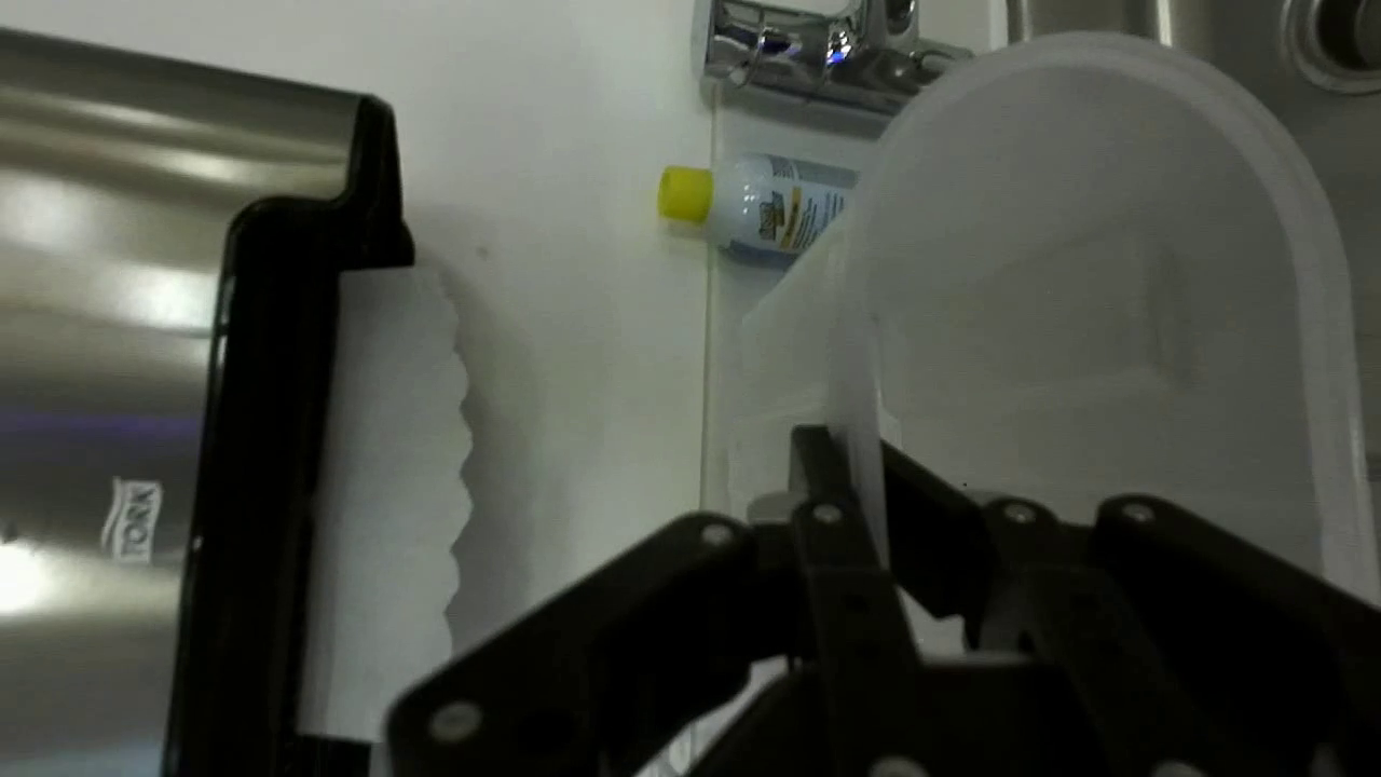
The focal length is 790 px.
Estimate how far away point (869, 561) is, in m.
0.110
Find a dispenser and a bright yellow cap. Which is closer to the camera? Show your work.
Dispenser: pixel (97, 377), depth ≈ 23.1 cm
Bright yellow cap: pixel (685, 193), depth ≈ 48.3 cm
Comparison: 23.1 < 48.3
Answer: dispenser
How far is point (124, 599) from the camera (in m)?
0.230
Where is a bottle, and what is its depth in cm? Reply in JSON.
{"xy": [783, 204], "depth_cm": 48.2}
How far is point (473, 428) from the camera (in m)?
0.472
